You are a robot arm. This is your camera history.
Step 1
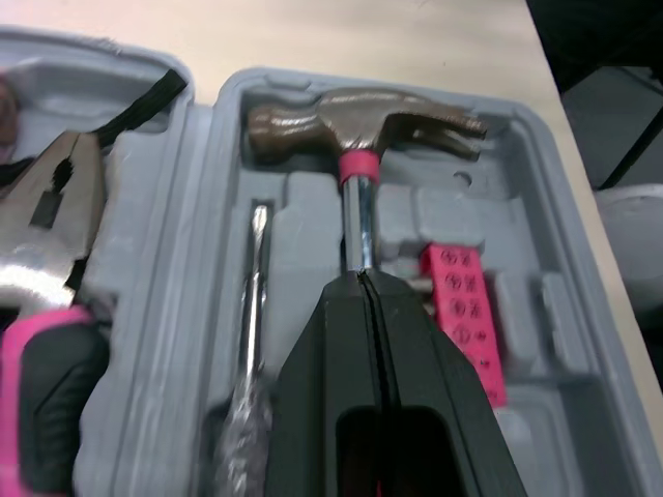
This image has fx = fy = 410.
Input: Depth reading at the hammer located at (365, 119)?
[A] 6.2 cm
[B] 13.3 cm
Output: B
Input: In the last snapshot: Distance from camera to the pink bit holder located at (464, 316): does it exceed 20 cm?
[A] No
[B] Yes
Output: A
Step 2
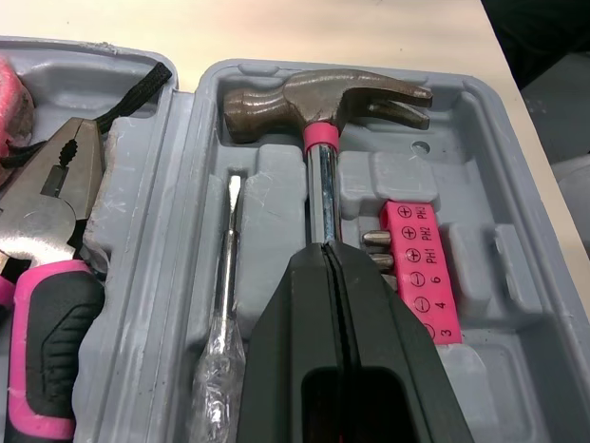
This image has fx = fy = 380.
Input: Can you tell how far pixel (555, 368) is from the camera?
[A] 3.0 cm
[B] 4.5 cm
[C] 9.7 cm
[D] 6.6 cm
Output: C
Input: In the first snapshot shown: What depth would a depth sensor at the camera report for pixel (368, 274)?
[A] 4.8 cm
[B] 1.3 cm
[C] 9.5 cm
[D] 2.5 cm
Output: C
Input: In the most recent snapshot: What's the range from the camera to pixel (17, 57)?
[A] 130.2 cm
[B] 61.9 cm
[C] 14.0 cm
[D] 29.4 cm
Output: C
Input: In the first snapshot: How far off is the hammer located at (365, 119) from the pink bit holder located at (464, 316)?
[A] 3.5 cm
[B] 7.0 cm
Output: B
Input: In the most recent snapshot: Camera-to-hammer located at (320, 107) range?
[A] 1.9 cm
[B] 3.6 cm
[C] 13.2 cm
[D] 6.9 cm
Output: C
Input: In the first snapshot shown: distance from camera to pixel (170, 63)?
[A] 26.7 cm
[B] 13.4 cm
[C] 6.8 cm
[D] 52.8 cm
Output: B
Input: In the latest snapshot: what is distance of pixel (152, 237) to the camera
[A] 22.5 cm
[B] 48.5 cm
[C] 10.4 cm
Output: C
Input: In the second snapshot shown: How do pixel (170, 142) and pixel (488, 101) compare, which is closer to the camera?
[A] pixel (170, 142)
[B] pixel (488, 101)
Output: A
